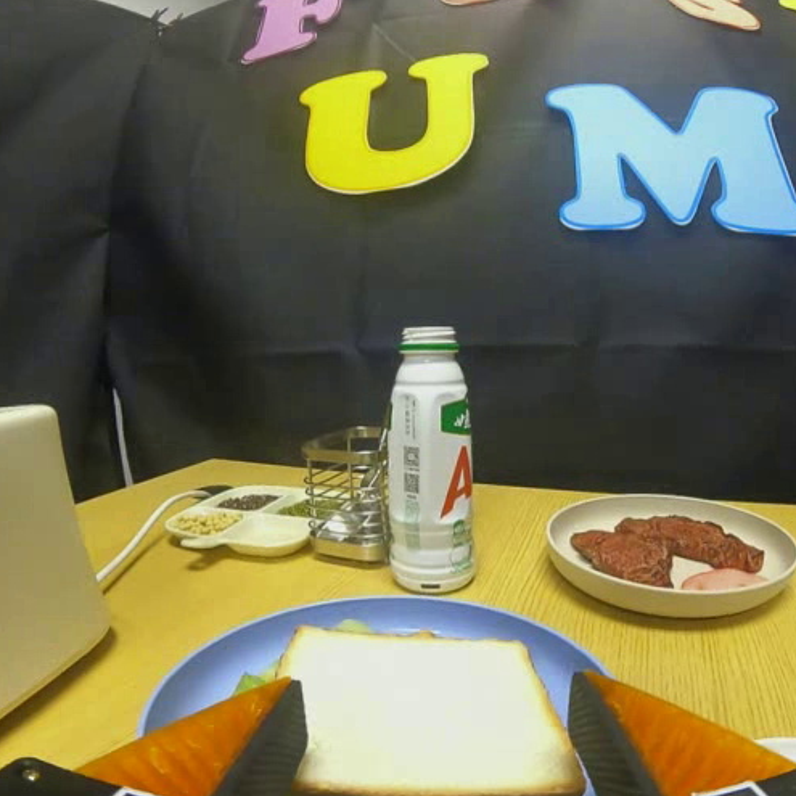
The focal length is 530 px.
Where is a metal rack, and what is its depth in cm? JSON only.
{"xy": [346, 492], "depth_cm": 42.0}
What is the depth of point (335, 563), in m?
0.42
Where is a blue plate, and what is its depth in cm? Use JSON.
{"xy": [195, 690], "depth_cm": 21.0}
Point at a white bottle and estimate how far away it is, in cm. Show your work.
Position in the image: (431, 465)
Opposite edges: (387, 460), (472, 458)
Span in pixels = sqrt((472 - 387)**2 + (460 - 458)**2) = 85 px
True span ~ 5.6 cm
Depth = focal length * true span / span in pixels = 530 * 5.6 / 85 = 34.9 cm
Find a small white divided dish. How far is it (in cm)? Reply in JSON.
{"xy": [237, 521], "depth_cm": 47.1}
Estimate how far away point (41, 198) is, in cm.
65.1
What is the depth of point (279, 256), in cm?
74.3
